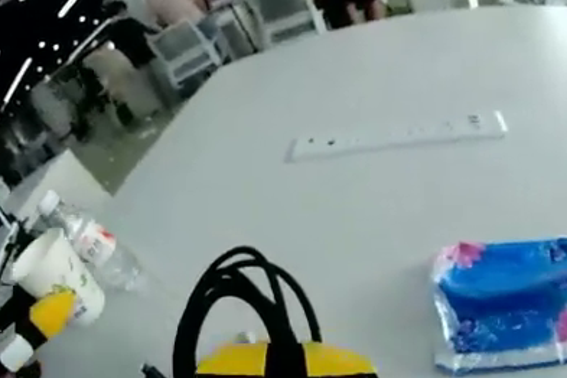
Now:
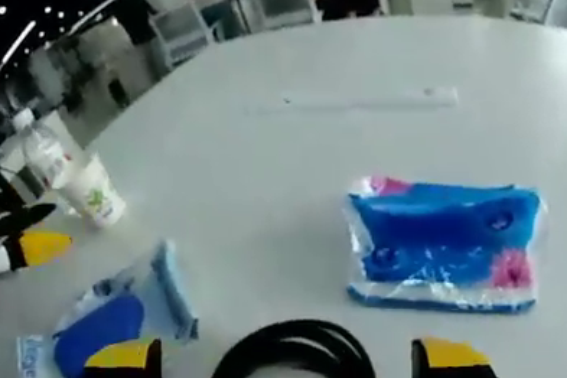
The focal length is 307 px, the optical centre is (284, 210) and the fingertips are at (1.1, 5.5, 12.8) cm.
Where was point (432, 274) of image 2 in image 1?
[507, 340]
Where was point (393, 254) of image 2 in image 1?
[474, 326]
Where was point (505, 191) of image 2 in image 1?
out of view
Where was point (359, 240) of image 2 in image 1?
[449, 323]
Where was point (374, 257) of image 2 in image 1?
[460, 332]
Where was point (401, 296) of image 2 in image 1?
[482, 364]
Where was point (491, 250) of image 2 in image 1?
[556, 309]
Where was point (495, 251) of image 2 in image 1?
[560, 309]
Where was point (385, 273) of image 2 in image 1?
[471, 346]
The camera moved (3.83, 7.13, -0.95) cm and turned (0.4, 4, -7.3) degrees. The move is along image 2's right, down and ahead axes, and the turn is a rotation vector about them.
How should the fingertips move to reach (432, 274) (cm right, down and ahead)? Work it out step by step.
In image 1: (507, 340)
Lens distortion: too large to triangulate
Depth by eye: about 17.9 cm
Right of the camera: about 9.5 cm
Down from the camera: about 4.2 cm
From the fingertips = (right, down, depth) - fingertips = (9.5, 4.2, 17.9) - (1.1, 5.5, 12.8) = (8.4, -1.3, 5.1) cm
Is that point where the fingertips would close? no
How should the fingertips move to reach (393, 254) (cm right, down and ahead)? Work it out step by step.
In image 1: (474, 326)
Lens distortion: too large to triangulate
Depth by eye: about 19.5 cm
Right of the camera: about 7.3 cm
Down from the camera: about 3.0 cm
From the fingertips = (right, down, depth) - fingertips = (7.3, 3.0, 19.5) - (1.1, 5.5, 12.8) = (6.2, -2.5, 6.7) cm
Is that point where the fingertips would close? no
